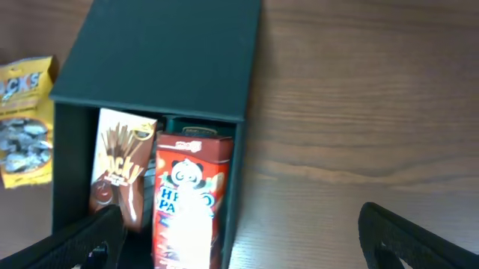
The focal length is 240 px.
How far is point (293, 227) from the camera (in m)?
0.317
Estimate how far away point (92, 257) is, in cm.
8.1
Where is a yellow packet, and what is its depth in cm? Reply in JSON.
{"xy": [25, 79], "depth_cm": 31.4}
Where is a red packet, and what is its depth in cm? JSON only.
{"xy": [191, 157], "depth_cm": 23.1}
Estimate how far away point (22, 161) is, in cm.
31.8
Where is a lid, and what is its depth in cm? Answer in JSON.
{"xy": [160, 60], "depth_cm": 25.5}
